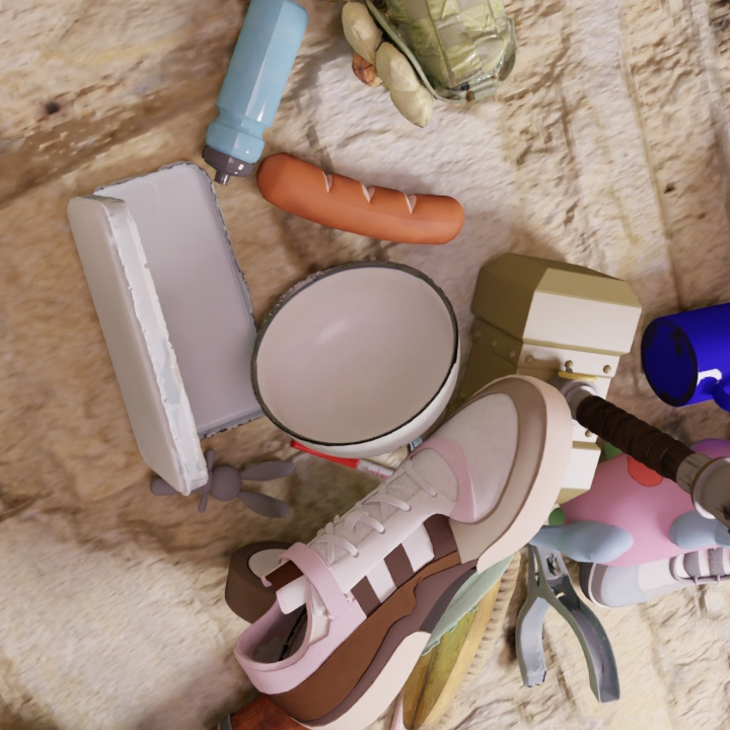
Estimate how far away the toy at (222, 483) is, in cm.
72.4
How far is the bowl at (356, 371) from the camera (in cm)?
68.3
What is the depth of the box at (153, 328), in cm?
63.7
